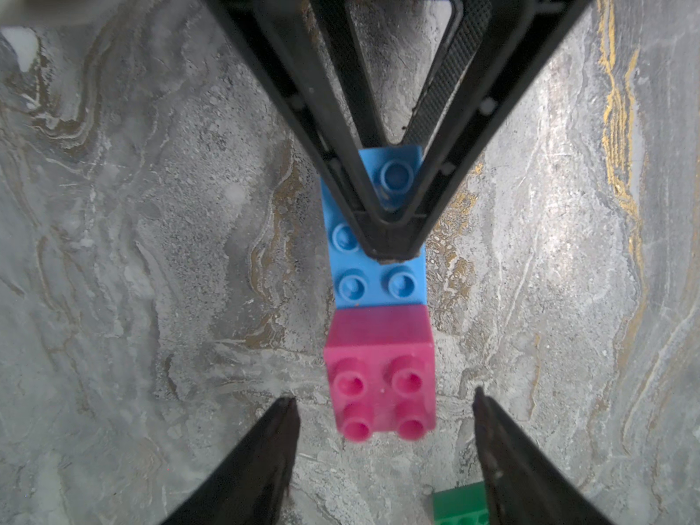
Tell me the distance from the viewpoint to the pink brick at pixel 379,390. Give it in centimeters. Round it. Spell it out.
=> Eight centimetres
Distance, please: fingertips to the long light blue brick at pixel 377,278. Give it in centimeters. Round it. Spell it out.
=> Four centimetres
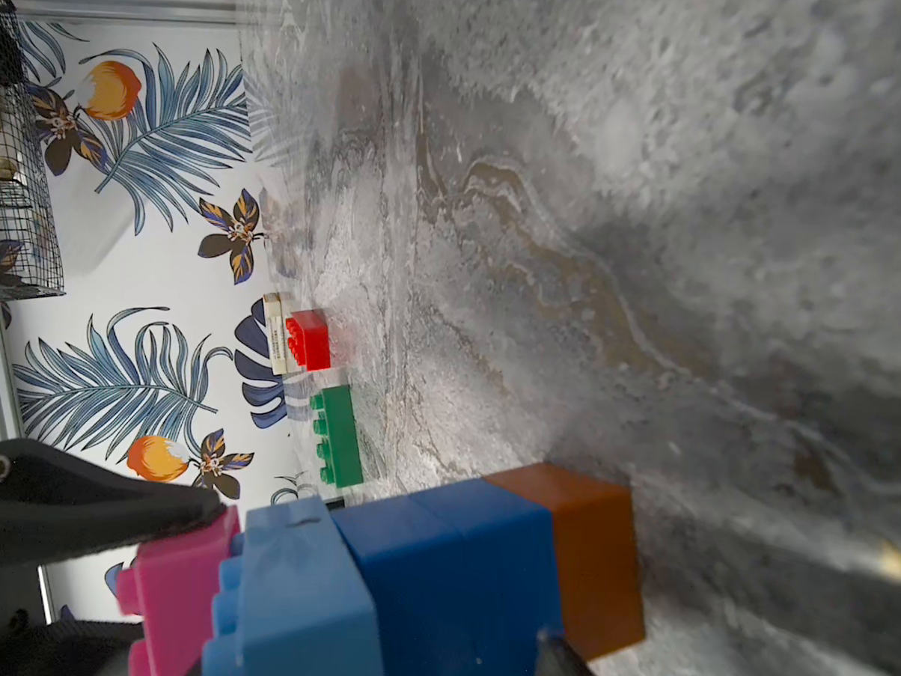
Tell me the distance from the viewpoint to the orange brick at pixel 597,560. Give it in centimeters. Round it. Spell it out.
=> Ten centimetres
Distance, please: fingertips to the red brick at pixel 309,339. Give it in centimeters. Round it. Spell it out.
=> Thirty-one centimetres
